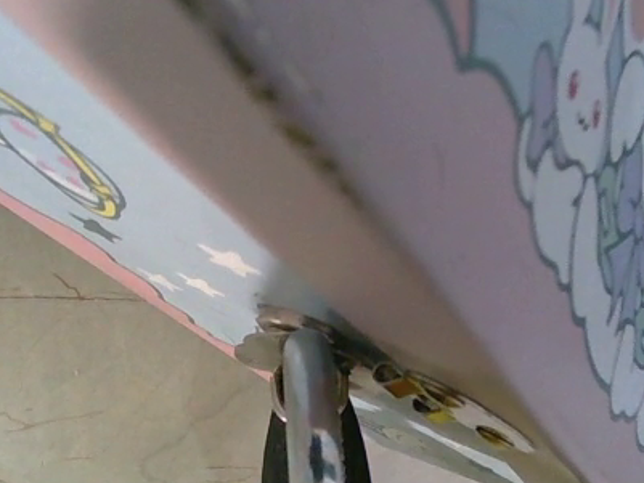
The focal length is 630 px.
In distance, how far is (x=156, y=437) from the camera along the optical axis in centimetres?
14.9

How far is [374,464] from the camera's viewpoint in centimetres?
21.4

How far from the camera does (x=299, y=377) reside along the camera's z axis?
0.069 m

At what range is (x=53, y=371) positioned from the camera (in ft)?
0.417

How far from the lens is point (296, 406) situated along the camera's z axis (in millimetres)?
67

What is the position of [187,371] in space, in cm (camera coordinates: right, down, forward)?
(-3.3, 3.1, 15.0)

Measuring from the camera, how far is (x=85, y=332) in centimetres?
13.0

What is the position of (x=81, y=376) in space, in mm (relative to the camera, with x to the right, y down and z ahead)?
(-51, 29, 131)

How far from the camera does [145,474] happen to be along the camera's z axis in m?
0.150

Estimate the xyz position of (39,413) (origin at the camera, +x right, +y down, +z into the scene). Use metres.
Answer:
(-0.059, 0.036, 0.127)

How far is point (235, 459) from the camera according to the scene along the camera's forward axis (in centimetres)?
16.9

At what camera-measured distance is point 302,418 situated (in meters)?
0.066
